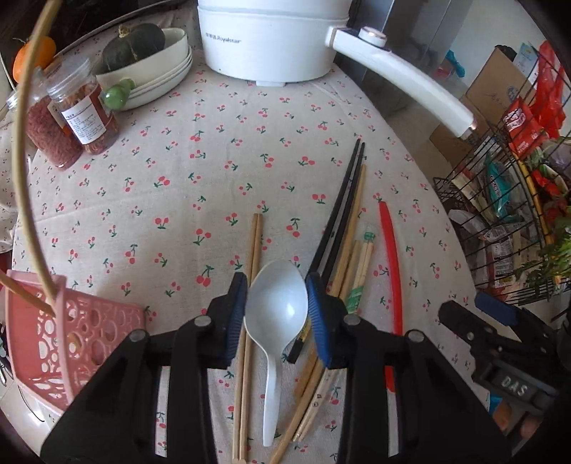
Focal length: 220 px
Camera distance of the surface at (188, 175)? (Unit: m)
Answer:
It's 0.201 m away.
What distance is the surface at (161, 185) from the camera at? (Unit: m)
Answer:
0.194 m, roughly.
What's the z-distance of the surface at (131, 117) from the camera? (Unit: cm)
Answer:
Maybe 22.7 cm.
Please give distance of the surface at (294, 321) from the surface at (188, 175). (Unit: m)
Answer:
Around 0.166 m, point to point.
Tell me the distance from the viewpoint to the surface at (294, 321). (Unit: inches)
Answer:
4.3 in, roughly.
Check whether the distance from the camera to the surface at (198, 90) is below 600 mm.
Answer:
yes
